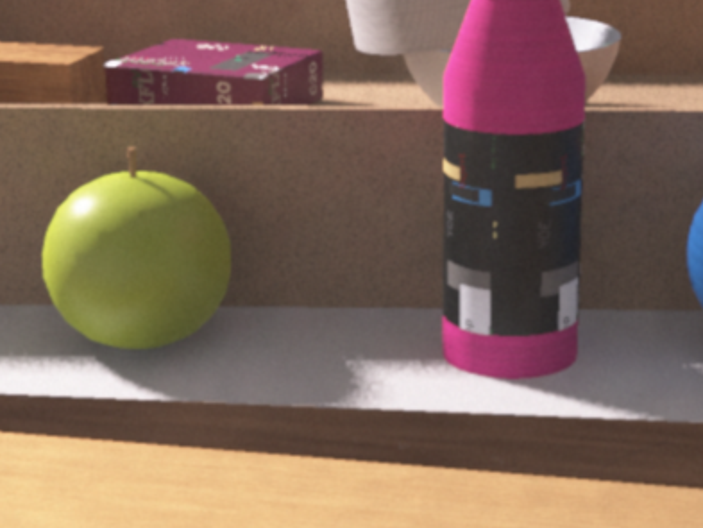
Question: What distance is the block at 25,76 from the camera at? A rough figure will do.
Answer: 88 centimeters

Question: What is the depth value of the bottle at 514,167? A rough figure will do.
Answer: 55 centimeters

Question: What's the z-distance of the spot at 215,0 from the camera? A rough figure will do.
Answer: 101 centimeters

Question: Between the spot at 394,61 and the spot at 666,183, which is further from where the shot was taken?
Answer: the spot at 394,61

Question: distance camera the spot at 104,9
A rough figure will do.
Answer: 102 centimeters

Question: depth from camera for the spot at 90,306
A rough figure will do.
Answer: 58 centimeters

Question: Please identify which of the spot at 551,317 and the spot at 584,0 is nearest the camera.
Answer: the spot at 551,317

